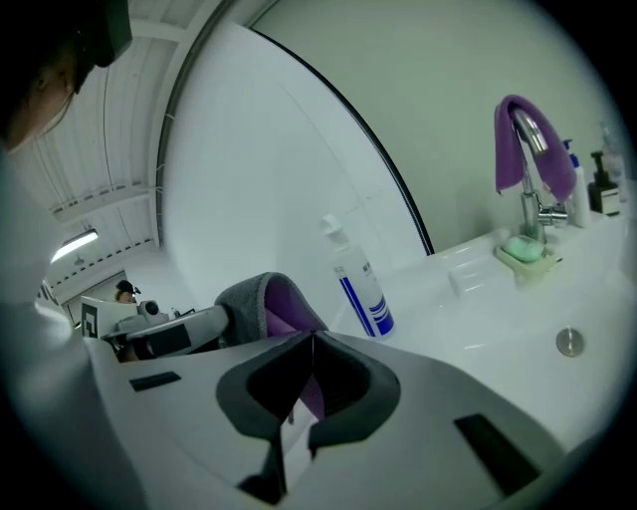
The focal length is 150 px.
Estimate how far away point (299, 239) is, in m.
0.51
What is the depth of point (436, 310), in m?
0.24
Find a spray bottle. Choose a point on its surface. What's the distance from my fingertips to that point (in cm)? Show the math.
Where the fingertips would meet: pixel (305, 329), depth ≈ 10.7 cm
Spray bottle: pixel (359, 290), depth ≈ 22.9 cm
Forward = object depth - fingertip depth = 22.9 - 10.7 = 12.2 cm
Right of the fingertips ≈ 7.7 cm
Down from the fingertips ≈ -0.3 cm
Total distance = √(forward² + right² + down²) = √(12.2² + 7.7² + (-0.3)²) = 14.4 cm
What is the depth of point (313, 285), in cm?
55.5
